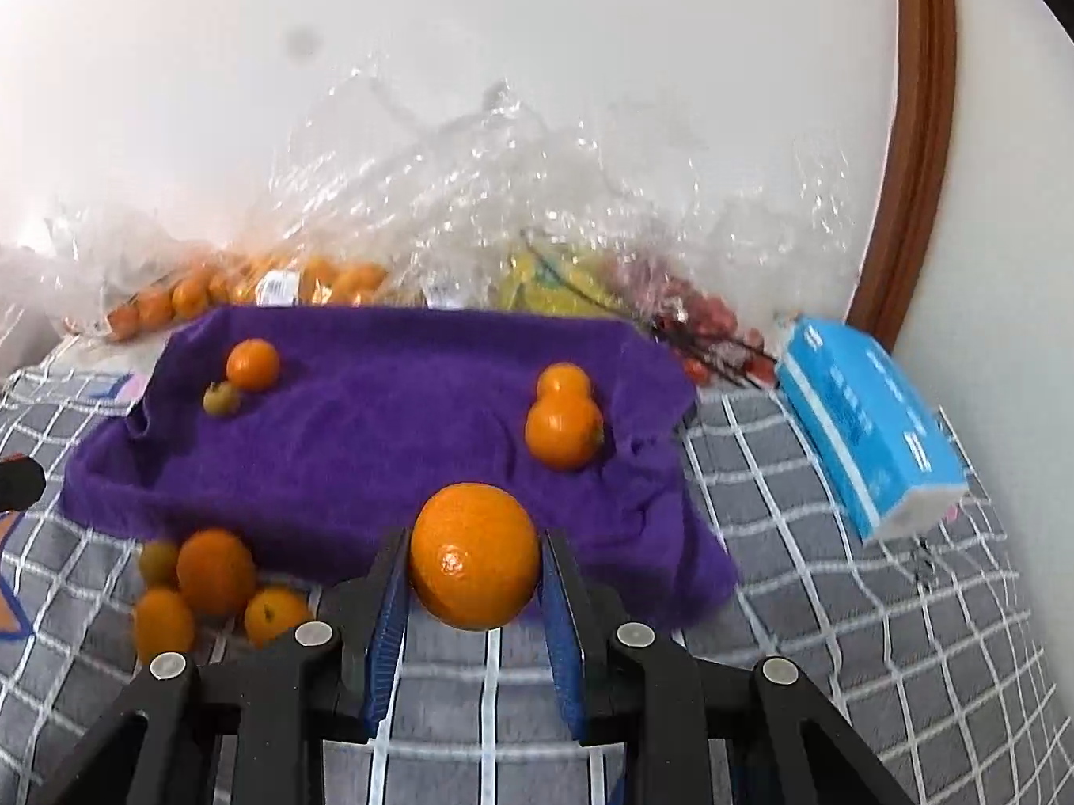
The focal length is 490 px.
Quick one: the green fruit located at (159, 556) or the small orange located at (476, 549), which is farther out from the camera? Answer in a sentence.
Of the two, the small orange located at (476, 549) and the green fruit located at (159, 556), the farther is the green fruit.
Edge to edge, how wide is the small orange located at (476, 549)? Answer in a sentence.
The width of the small orange located at (476, 549) is 29 mm.
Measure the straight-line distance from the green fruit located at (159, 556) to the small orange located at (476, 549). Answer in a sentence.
The Euclidean distance from the green fruit located at (159, 556) to the small orange located at (476, 549) measures 190 mm.
